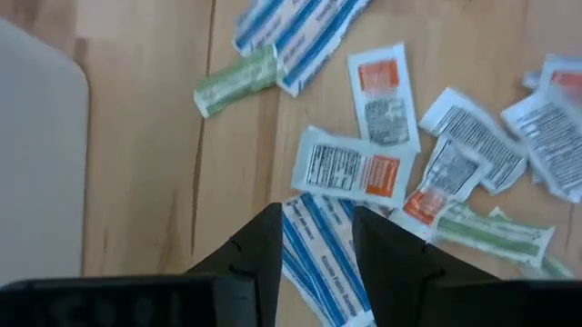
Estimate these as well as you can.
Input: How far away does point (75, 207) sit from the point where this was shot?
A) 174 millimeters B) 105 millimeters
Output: A) 174 millimeters
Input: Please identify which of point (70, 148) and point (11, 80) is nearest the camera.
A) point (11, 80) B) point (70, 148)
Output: A) point (11, 80)
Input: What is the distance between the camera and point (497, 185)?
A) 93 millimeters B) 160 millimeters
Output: B) 160 millimeters
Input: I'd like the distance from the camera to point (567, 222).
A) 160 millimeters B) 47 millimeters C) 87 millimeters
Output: A) 160 millimeters
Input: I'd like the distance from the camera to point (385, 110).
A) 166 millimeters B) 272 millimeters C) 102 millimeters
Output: A) 166 millimeters
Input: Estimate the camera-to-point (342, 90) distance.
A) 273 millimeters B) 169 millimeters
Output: B) 169 millimeters
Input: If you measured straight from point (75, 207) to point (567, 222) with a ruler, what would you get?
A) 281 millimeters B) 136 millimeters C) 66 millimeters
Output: A) 281 millimeters
